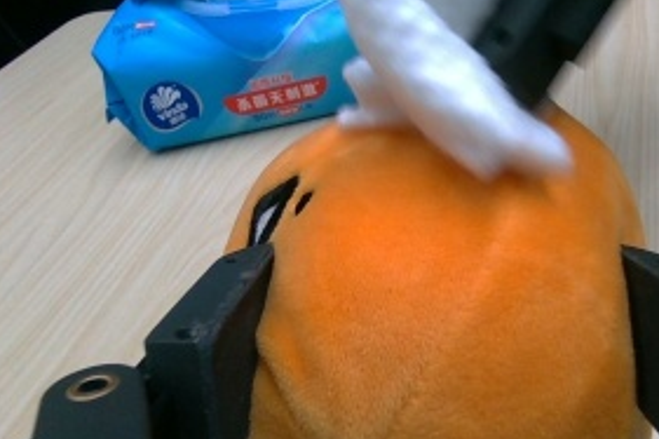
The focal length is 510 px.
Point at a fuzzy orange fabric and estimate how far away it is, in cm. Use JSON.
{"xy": [446, 414], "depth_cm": 6.6}
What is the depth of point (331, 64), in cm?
28.4
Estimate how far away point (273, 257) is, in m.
0.087
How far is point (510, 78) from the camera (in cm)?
8.7
